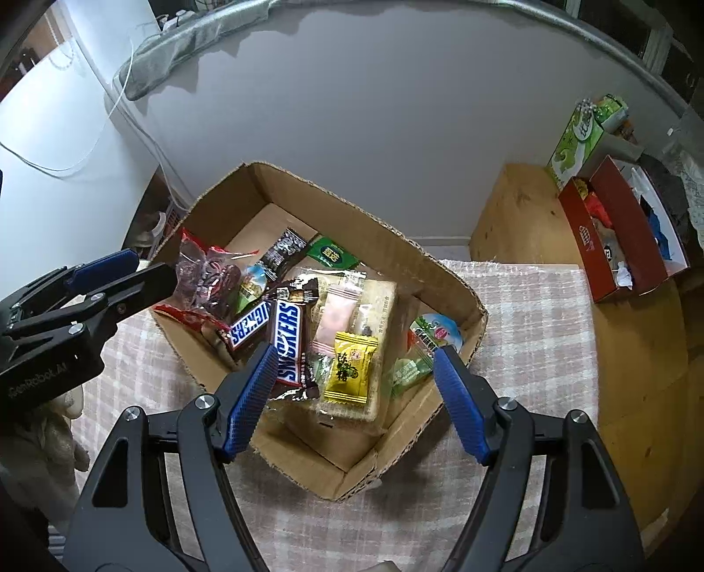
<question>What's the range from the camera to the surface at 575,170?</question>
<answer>Approximately 46 centimeters.</answer>
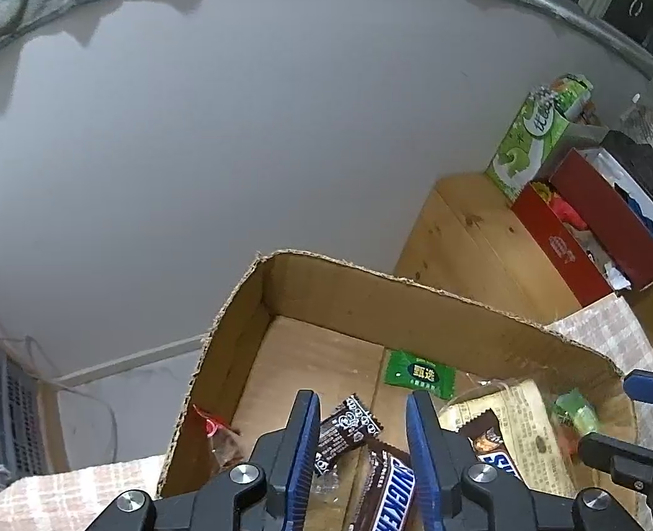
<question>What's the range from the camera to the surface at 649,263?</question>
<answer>Approximately 53 centimeters.</answer>
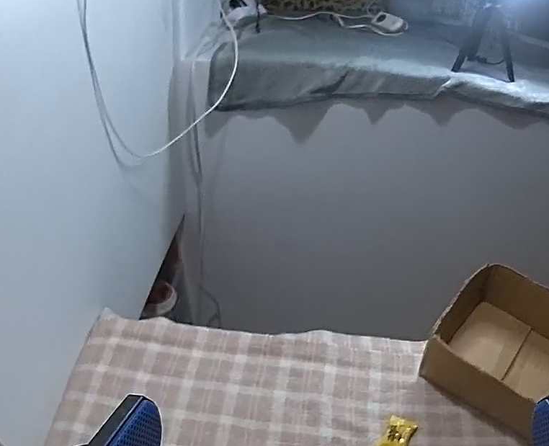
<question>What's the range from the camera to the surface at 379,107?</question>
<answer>Approximately 74 centimeters.</answer>
